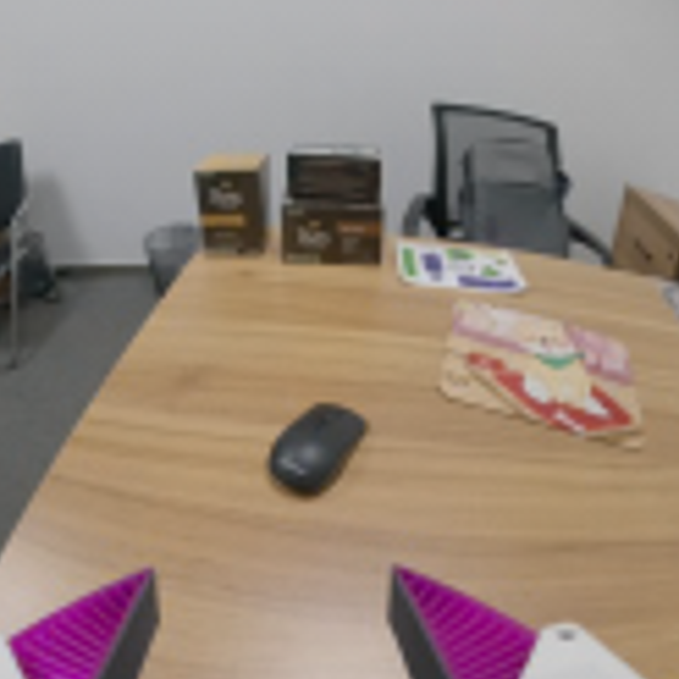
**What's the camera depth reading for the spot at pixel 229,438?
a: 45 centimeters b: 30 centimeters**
a

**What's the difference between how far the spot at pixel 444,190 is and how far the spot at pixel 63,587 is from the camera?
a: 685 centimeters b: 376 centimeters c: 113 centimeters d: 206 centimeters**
c

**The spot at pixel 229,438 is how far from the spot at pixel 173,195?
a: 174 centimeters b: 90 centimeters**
a

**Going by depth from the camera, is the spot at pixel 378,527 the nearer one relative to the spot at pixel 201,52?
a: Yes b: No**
a

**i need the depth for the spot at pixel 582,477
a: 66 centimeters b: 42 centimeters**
b

